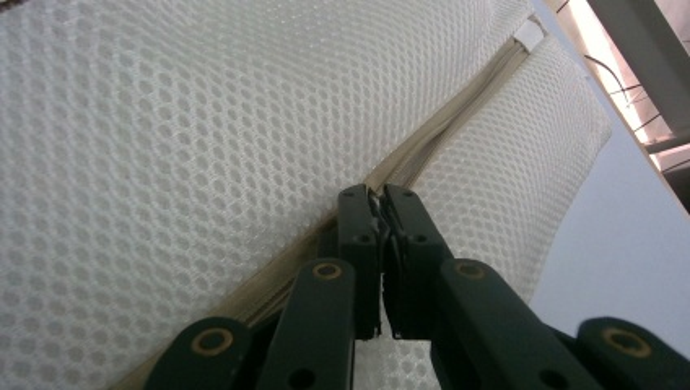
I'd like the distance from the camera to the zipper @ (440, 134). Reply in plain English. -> Estimated at 14.0 cm.
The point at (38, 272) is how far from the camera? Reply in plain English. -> Roughly 7.2 cm.
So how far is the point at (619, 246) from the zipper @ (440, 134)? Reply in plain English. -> Close to 13.2 cm.
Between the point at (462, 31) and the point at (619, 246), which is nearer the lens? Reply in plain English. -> The point at (462, 31) sits closer.
